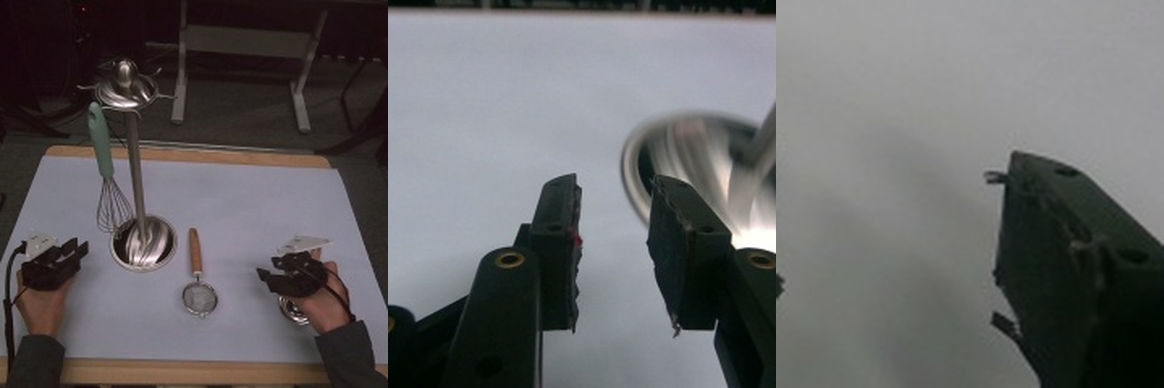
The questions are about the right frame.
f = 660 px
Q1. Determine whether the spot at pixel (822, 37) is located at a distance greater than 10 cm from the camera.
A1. yes

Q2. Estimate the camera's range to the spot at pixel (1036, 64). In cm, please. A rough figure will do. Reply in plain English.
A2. The spot at pixel (1036, 64) sits about 19 cm away.

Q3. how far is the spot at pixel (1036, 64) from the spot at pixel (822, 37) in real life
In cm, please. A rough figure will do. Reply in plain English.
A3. My estimate is 6 cm.

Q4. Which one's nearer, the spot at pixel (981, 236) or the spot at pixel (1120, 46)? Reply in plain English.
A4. The spot at pixel (981, 236) is the nearer one.

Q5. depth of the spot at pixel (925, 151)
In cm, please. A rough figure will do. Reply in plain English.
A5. Somewhere near 18 cm.

